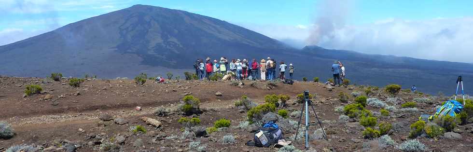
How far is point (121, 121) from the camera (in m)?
10.062
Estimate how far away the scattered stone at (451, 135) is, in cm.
668.4
